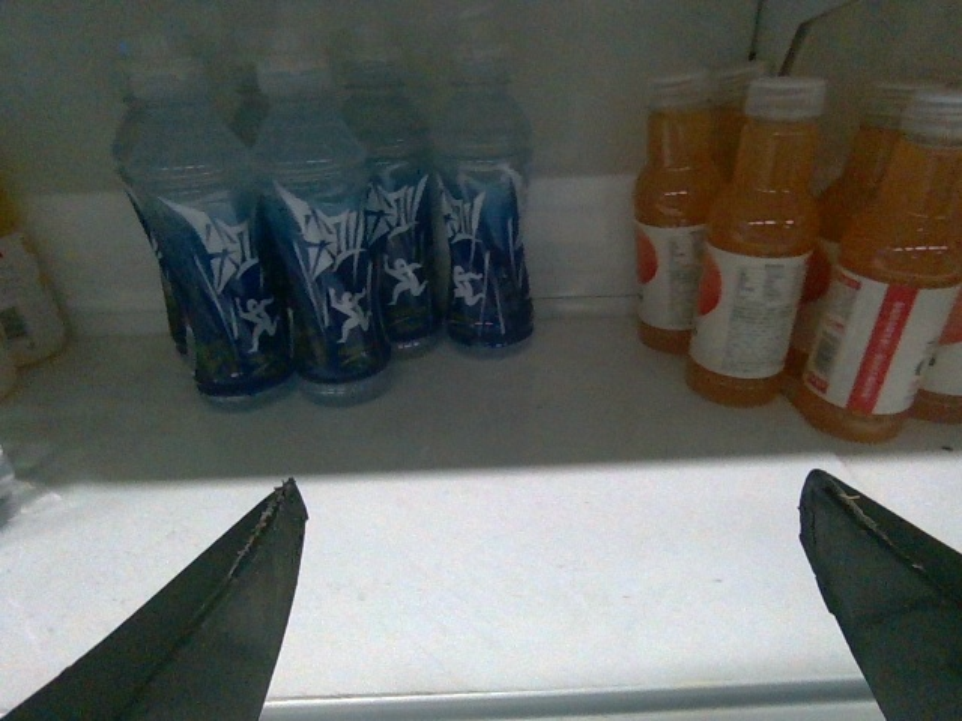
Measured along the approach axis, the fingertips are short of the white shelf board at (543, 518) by 16 cm.
